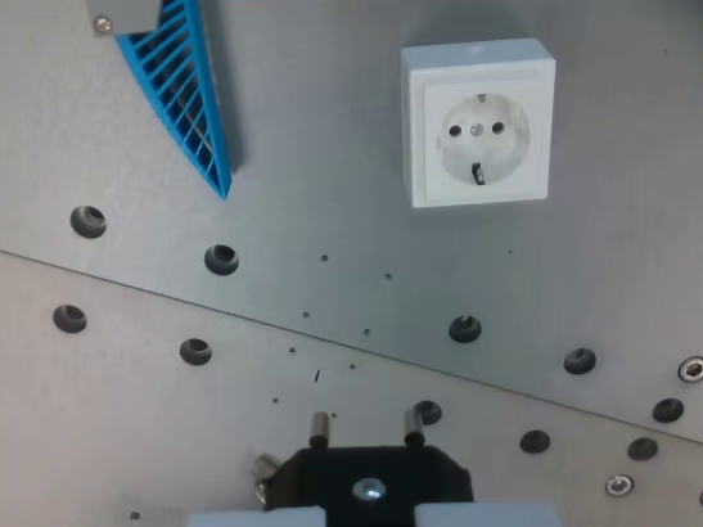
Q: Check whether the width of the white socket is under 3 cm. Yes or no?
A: no
